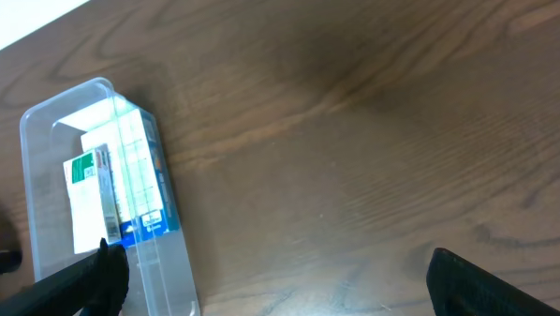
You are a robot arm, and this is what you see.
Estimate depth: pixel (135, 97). About 447 mm
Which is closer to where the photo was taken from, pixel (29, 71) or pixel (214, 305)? Pixel (214, 305)
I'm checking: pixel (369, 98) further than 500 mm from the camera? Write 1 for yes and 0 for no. 0
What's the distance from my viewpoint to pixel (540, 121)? About 323 mm
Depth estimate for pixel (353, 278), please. About 338 mm
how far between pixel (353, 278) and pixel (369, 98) About 209 mm
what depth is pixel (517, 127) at About 327 mm
